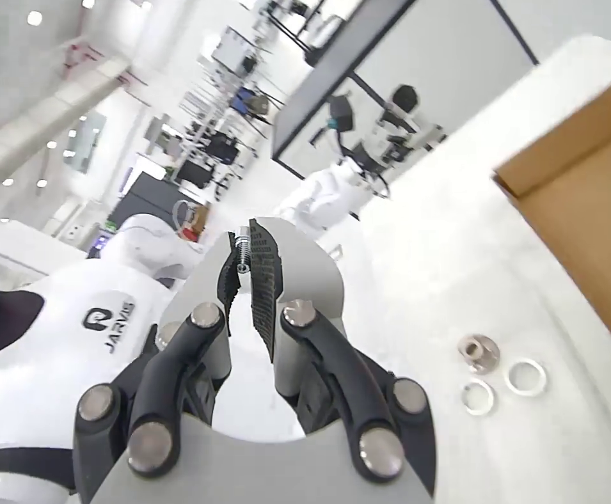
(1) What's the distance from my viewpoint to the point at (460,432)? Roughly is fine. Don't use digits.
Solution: forty-five centimetres
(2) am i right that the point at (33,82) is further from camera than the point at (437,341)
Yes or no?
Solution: yes
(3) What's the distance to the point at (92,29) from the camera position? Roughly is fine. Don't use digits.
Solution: five hundred six centimetres
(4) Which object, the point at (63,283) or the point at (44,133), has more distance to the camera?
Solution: the point at (44,133)
